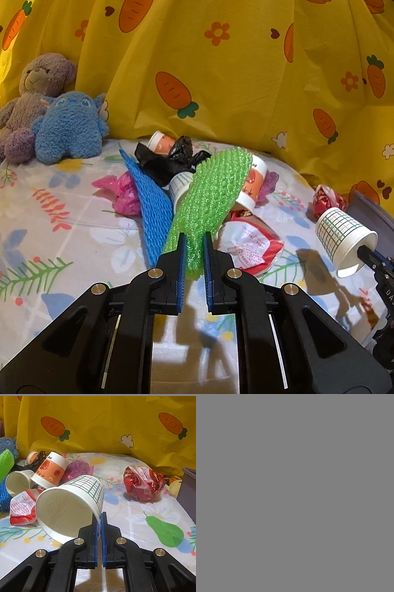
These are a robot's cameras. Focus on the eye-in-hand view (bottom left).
Compare the depth of the point at [130, 510] and the checked paper cup at [69, 504]; which is closer to the camera? the checked paper cup at [69, 504]
what is distance of the point at [13, 555] to the camera
Answer in cm. about 14.2 cm
How far off is the point at [176, 505] from whoever took this picture? Answer in cm. about 25.2 cm
Please tell me whether the point at [48, 497] or the point at [32, 473] is farther from the camera. the point at [32, 473]
what is distance of the point at [139, 460] to the camera
Answer in cm. about 50.4 cm
The checked paper cup at [69, 504] from the point at [139, 460], distance? Answer in cm. about 44.1 cm
Let me know the depth of the point at [117, 570]. Answer in cm. about 14.1 cm
